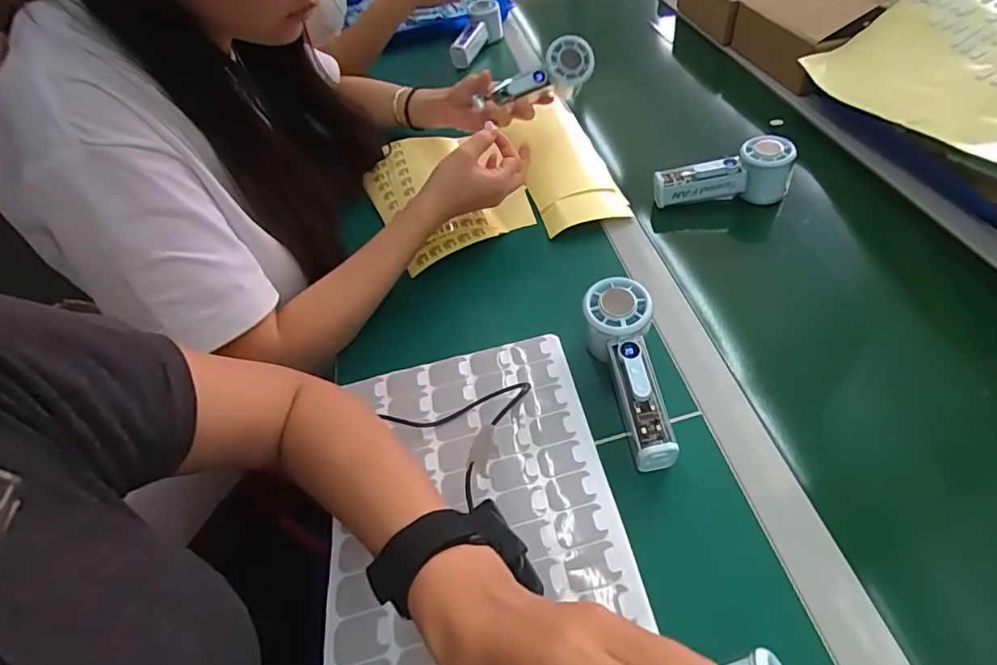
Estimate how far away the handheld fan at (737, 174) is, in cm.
59.4
